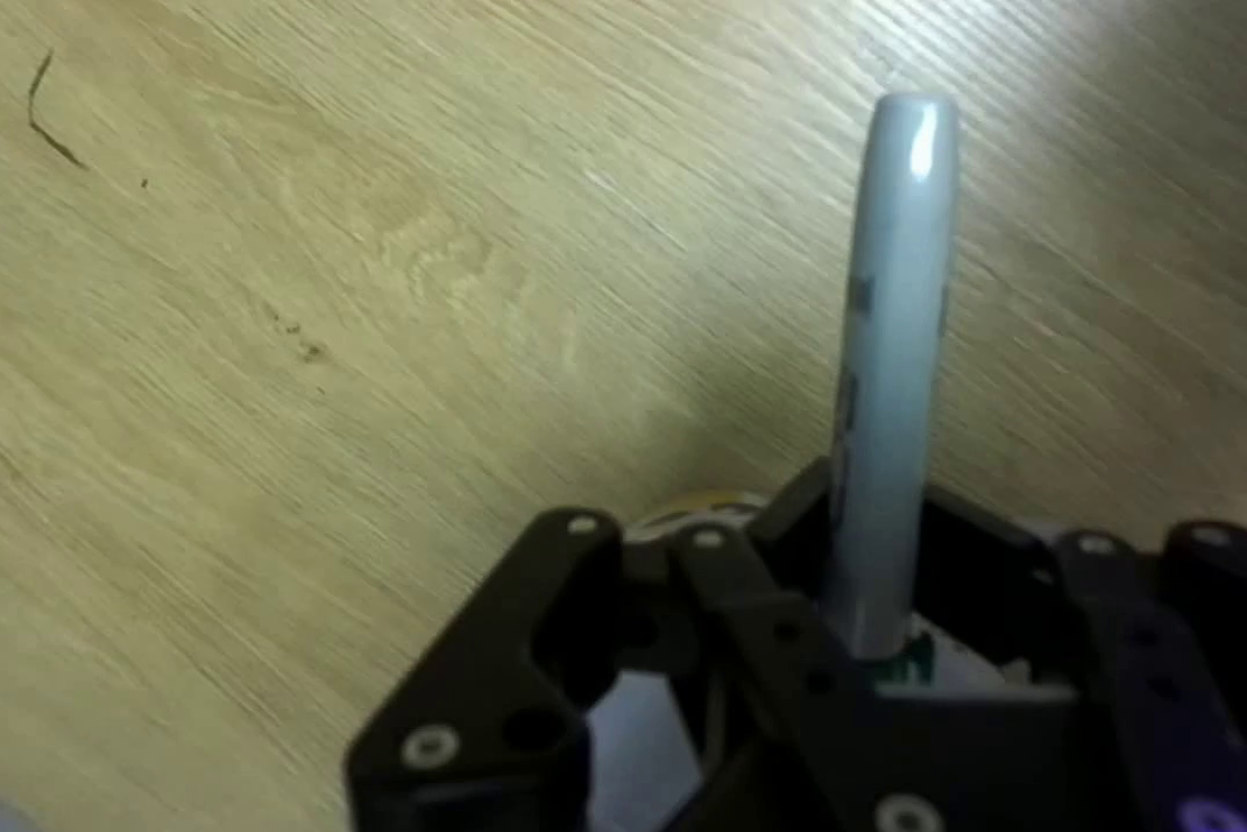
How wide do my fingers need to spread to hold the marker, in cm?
1.4
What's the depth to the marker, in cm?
12.8
